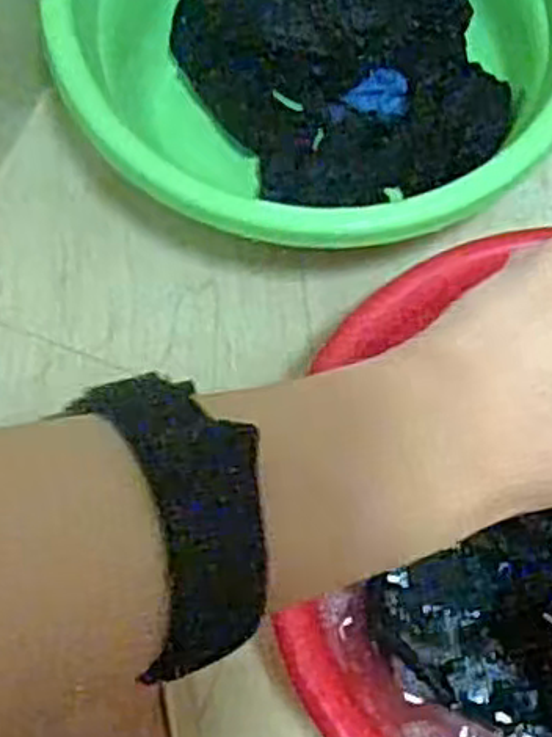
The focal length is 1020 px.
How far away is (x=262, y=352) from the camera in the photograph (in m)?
0.738

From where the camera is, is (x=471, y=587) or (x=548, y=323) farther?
(x=471, y=587)

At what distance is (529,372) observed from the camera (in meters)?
0.258

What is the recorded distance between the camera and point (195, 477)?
212 mm

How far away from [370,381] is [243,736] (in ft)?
1.554

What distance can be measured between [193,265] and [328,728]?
1.136ft

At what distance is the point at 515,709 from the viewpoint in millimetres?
569

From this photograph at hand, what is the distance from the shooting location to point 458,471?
249 mm

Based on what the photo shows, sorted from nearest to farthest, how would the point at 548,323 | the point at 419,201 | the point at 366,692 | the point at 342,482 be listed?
the point at 342,482 → the point at 548,323 → the point at 366,692 → the point at 419,201

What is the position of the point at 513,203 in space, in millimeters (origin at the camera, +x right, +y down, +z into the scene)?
(181, -126, 771)

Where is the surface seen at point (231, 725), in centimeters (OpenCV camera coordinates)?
(-2.8, 22.9, 65.6)

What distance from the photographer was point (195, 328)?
0.741m

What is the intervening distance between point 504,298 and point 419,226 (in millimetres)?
393

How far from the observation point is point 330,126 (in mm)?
761

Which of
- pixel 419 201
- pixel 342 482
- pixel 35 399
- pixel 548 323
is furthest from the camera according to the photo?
pixel 35 399

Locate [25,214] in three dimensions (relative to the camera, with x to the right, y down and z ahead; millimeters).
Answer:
(-176, -109, 749)

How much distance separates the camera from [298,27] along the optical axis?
769 millimetres

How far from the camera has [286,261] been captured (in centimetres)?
74.2

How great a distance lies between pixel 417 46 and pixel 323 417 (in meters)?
0.574

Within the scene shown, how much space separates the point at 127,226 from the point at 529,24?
1.063ft

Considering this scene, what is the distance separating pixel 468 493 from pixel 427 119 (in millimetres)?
541

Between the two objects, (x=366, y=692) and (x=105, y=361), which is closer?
(x=366, y=692)

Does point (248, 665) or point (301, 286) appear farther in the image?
point (301, 286)
